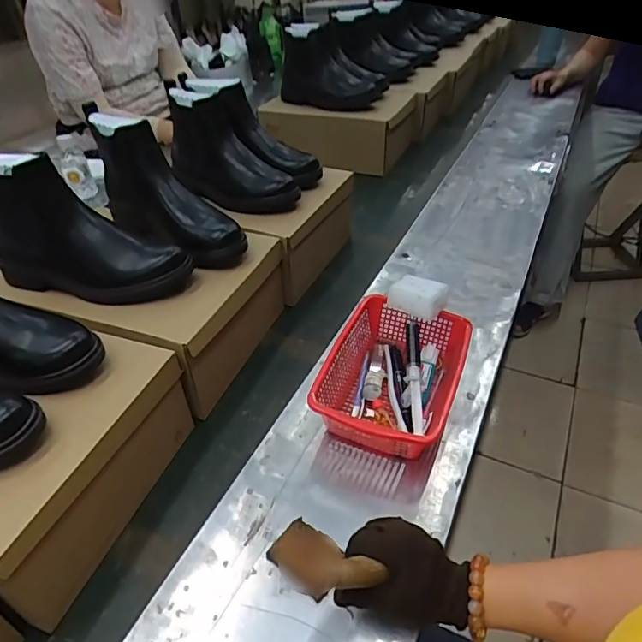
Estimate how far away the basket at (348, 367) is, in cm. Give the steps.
Endpoints: (443, 310), (394, 457)
Actual size ≈ 19.2 cm
Size in pixels = √((443 - 394)² + (457 - 310)²) = 155 px
Focal length ≈ 500 px
Distance from the camera = focal length · actual size / size in pixels = 500 · 19.2 / 155 = 61.9 cm
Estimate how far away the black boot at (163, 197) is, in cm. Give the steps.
Endpoints: (83, 105), (226, 268)
Actual size ≈ 30.2 cm
Size in pixels = √((226 - 83)² + (268 - 105)²) = 217 px
Distance from the camera = focal length · actual size / size in pixels = 500 · 30.2 / 217 = 69.6 cm
